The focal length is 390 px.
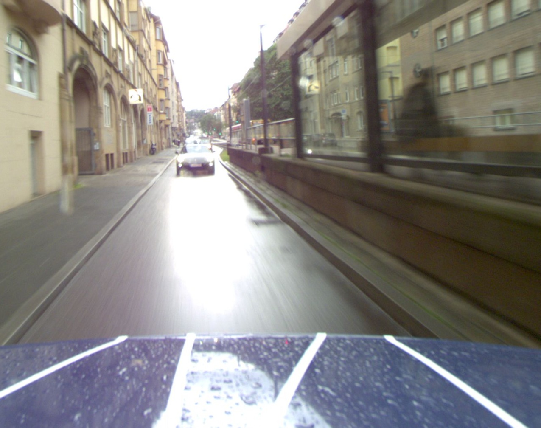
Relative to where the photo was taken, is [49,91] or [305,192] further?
[49,91]

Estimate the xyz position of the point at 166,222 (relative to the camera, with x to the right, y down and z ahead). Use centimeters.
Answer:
(-218, 18, 790)

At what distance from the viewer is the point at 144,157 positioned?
29.3 meters

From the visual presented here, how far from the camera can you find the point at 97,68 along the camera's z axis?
15.6m

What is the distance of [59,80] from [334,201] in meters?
9.80

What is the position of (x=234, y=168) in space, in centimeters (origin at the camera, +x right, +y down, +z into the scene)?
(-190, -224, 1893)

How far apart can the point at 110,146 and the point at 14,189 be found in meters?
10.8

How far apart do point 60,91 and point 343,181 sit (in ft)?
31.4

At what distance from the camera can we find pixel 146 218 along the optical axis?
8.09 m

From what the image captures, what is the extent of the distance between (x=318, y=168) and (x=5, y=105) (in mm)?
6938

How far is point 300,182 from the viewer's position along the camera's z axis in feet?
24.9

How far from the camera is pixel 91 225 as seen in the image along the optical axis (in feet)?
23.3

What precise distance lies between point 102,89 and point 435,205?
15902 mm

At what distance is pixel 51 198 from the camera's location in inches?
400

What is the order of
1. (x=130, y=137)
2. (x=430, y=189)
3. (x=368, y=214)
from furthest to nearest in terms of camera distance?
(x=130, y=137) → (x=368, y=214) → (x=430, y=189)

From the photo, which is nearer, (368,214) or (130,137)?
(368,214)

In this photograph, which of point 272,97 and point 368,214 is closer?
point 368,214

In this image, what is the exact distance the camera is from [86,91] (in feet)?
50.3

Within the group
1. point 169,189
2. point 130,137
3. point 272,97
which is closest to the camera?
point 169,189

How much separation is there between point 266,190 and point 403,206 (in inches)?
283

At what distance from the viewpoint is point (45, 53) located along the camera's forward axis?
9.61 metres

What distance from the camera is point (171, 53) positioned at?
6058 cm

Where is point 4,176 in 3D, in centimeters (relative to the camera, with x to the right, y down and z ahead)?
(-592, -73, 765)
